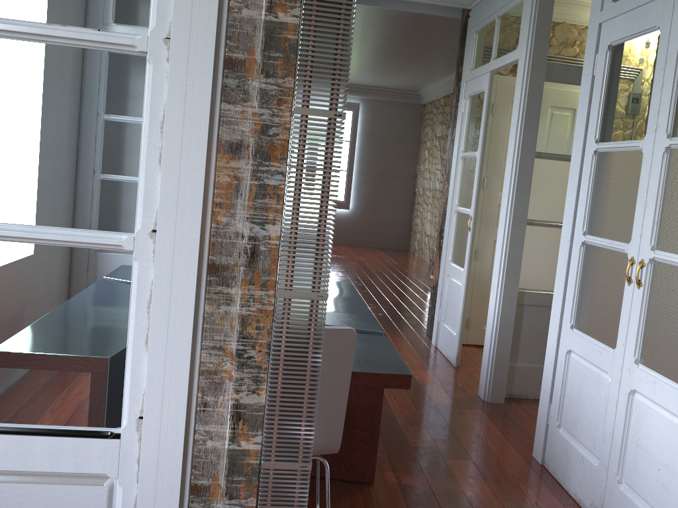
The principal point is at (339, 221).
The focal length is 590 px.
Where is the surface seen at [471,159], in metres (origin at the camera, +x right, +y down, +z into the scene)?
(1.01, -0.47, 4.46)

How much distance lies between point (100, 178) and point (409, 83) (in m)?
9.21

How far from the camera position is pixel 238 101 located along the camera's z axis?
4.14 ft

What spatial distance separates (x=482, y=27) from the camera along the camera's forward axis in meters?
4.48

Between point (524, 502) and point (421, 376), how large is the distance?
61.0 inches

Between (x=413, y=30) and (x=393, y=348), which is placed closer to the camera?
(x=393, y=348)

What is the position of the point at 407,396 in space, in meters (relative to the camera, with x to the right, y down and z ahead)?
(0.43, 1.11, 3.70)

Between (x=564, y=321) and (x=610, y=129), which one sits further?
(x=564, y=321)

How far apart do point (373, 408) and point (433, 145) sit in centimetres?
800

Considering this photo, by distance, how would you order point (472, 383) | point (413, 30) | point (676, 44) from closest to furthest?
1. point (676, 44)
2. point (472, 383)
3. point (413, 30)

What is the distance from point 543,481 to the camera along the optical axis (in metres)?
2.79

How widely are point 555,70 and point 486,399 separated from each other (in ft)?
6.98

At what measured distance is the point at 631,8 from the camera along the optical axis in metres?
2.51

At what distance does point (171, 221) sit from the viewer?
128cm

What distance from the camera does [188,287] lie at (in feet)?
4.26

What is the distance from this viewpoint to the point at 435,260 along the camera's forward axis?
5173mm

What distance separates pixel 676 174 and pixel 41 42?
212 cm

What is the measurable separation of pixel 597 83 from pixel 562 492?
1.91m

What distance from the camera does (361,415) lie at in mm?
2582

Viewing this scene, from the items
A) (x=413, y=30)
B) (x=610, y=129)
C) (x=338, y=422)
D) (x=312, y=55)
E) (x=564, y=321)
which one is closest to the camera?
(x=312, y=55)

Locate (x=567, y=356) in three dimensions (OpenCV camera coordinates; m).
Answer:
(1.10, 0.65, 2.82)

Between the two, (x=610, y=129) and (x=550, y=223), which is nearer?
(x=610, y=129)

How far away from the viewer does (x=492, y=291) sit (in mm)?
3753
